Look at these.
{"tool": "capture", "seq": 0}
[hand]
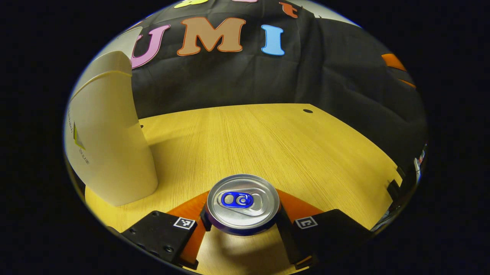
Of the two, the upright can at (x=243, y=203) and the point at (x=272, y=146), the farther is the point at (x=272, y=146).
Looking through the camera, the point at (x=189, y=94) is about 0.54 m away.
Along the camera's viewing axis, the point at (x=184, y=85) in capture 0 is 0.50 m out.
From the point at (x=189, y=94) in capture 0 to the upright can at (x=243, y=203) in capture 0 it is 0.62 m.
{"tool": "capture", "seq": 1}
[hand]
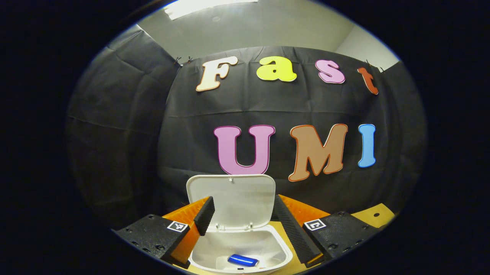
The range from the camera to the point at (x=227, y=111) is 0.62 m.
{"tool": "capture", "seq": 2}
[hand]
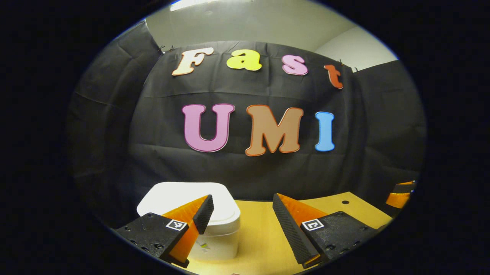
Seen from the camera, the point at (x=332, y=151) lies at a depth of 0.61 m.
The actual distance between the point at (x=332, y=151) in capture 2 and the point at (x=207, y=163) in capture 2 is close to 0.77 m.
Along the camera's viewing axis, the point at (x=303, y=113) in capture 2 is 0.63 m out.
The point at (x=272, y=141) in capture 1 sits 0.56 m from the camera.
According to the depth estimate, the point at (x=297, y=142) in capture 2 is 0.65 m from the camera.
